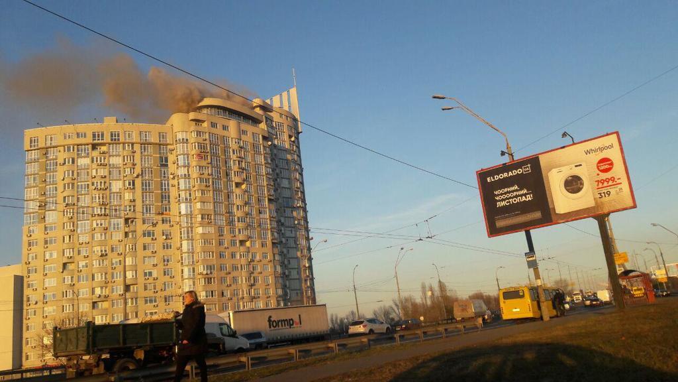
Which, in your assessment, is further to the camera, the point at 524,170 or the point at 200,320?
the point at 524,170

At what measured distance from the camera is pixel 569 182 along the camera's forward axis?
107 ft

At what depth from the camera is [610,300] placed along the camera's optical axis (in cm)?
6638

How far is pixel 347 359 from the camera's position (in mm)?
18516

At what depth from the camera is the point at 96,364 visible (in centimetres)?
2280

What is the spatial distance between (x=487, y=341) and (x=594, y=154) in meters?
17.7

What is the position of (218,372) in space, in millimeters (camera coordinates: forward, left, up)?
(20844, 4857, -7279)

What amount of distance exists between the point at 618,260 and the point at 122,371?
41901 mm

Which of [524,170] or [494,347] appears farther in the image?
[524,170]

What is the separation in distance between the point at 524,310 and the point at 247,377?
1110 inches

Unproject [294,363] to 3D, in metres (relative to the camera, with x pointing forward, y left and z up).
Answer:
(19.23, 1.66, -6.37)

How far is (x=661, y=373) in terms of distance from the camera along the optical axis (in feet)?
30.8

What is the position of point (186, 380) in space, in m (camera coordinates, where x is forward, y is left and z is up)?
(15.75, 4.64, -5.74)

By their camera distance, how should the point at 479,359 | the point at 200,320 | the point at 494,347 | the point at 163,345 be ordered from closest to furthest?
the point at 200,320 < the point at 479,359 < the point at 494,347 < the point at 163,345

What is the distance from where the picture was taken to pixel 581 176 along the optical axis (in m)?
32.3

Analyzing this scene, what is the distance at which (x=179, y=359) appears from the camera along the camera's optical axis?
31.9 feet

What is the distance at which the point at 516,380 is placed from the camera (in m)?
9.75

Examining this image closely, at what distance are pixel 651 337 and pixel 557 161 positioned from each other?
20.6 meters

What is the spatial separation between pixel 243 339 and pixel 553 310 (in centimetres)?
2376

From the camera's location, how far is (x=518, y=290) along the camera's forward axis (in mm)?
38594

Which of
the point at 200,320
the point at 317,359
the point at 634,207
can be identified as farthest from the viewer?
the point at 634,207

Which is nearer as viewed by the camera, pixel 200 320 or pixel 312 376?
pixel 200 320

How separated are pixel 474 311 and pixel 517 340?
50.5 m
